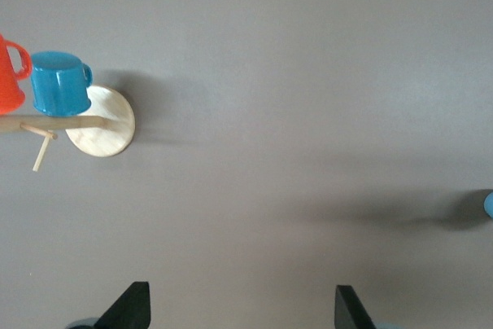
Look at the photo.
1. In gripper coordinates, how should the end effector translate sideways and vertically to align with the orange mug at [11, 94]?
The gripper should go 25.5 cm left and 14.1 cm up.
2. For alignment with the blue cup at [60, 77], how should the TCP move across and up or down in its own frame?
The sideways and vertical offset from the gripper's axis to the blue cup at [60, 77] is 26.5 cm left and 18.2 cm up.
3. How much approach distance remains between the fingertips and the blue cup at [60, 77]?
27.7 cm more.
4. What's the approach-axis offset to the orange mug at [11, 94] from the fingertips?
Estimated 17.8 cm.
